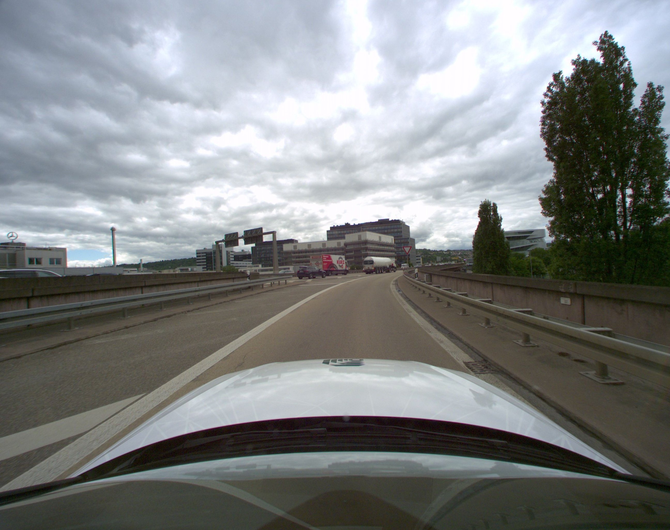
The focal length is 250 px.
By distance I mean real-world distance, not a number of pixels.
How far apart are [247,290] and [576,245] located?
1994 centimetres

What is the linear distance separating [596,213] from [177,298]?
864 inches

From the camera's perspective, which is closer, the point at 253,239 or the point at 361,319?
the point at 361,319

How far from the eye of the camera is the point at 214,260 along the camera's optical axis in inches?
1798

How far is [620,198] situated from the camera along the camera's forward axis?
15.6 metres

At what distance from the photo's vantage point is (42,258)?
189 feet

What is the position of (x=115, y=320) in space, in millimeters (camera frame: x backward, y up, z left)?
(-7115, -1600, 6368)

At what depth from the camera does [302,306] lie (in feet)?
32.0

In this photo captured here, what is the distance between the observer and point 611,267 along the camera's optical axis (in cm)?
1429

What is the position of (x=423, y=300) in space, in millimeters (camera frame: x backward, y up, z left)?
(-10238, -1476, -3421)

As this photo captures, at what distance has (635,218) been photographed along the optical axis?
543 inches

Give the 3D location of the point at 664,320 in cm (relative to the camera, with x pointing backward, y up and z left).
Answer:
(-326, -73, -422)

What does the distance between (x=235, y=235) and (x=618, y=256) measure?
4512 cm

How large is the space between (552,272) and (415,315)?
1518 cm

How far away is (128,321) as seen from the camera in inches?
272

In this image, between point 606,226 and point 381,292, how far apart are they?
541 inches

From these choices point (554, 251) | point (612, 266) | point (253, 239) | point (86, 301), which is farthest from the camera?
point (253, 239)

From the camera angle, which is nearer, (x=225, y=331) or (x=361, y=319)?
(x=225, y=331)

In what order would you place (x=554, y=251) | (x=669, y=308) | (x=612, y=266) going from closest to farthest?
(x=669, y=308) < (x=612, y=266) < (x=554, y=251)

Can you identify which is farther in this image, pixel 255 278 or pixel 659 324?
pixel 255 278

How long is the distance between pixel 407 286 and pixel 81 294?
15.4 meters

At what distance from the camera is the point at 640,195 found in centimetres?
1438

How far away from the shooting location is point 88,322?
6.83 meters
